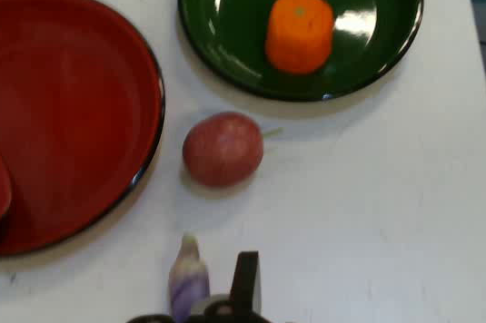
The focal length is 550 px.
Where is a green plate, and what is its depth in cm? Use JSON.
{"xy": [223, 17], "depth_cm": 52.9}
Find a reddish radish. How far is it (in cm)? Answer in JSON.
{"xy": [223, 148], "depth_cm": 42.6}
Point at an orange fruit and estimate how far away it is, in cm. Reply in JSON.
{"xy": [300, 32], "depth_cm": 47.5}
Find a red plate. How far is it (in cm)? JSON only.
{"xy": [79, 106], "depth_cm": 49.0}
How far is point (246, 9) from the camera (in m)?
0.534
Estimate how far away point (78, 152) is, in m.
0.473
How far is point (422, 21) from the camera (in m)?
0.534
